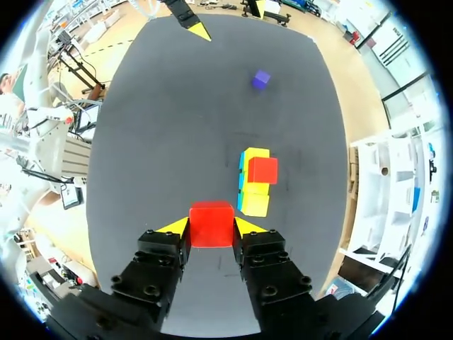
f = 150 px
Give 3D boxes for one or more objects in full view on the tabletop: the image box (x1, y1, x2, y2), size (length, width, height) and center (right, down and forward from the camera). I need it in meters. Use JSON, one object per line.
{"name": "purple cube", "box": [252, 70, 270, 90], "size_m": [0.037, 0.032, 0.030], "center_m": [0.082, -0.200, 0.292]}

